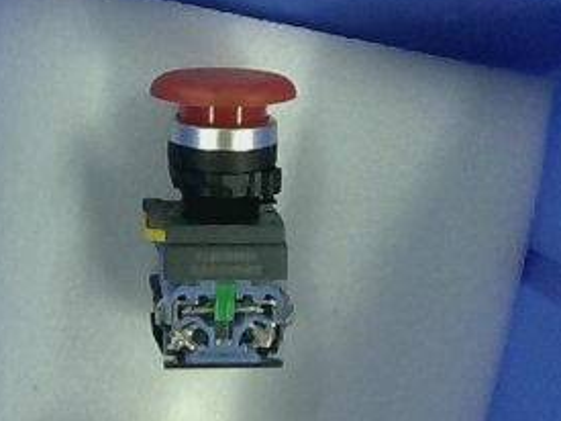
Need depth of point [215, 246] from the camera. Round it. Roughly 25 centimeters.
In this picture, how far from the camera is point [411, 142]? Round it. Roughly 29 centimeters.
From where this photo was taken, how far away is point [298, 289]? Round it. Roughly 29 centimeters.
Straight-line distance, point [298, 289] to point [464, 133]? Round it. Roughly 7 centimeters.
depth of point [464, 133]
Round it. Roughly 29 centimeters.
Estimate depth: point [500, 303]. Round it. Roughly 30 centimeters.
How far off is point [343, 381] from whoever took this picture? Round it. Roughly 30 centimeters.
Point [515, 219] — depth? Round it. Roughly 30 centimeters.
